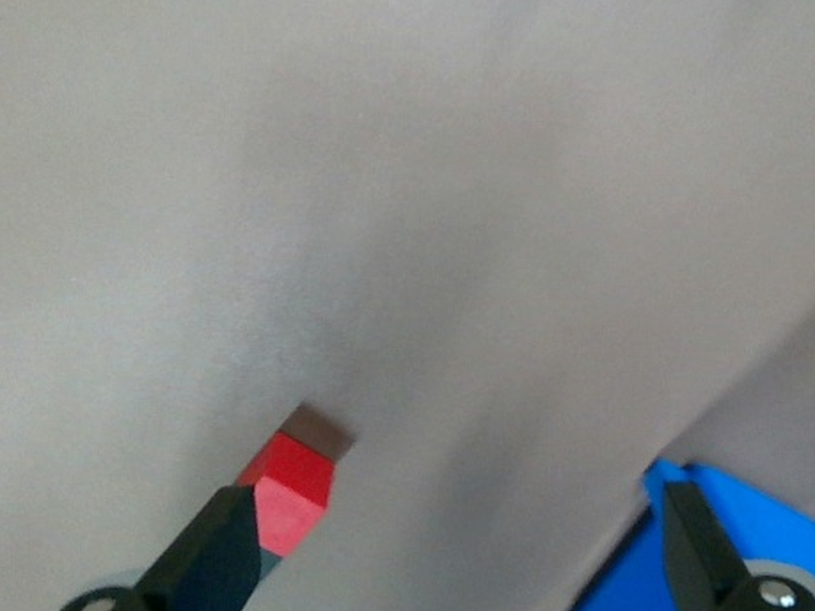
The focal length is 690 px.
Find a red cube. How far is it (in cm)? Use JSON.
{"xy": [290, 489], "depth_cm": 32.1}
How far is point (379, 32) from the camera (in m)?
0.291
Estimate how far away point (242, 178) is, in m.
0.306
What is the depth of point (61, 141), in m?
0.295
